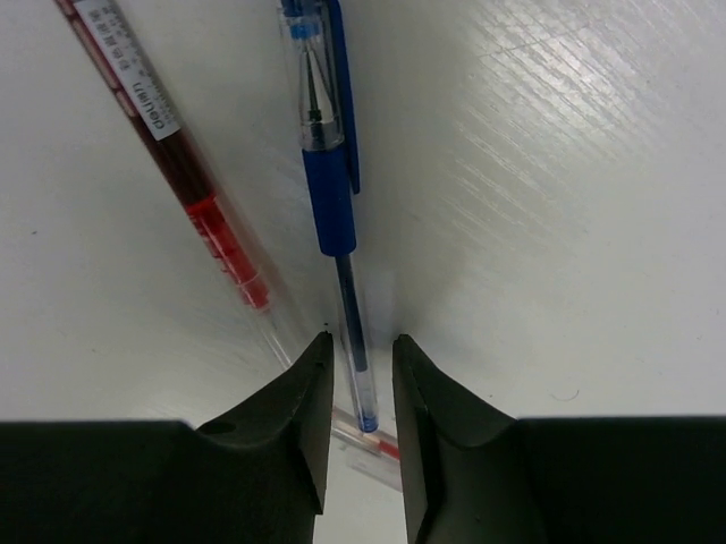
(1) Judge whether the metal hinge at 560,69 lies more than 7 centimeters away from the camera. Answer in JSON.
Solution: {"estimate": null}
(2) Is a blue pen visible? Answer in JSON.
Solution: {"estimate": true}
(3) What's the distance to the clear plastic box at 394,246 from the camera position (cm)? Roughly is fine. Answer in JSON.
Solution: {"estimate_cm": null}
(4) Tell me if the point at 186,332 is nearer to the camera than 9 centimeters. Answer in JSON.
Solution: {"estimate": false}
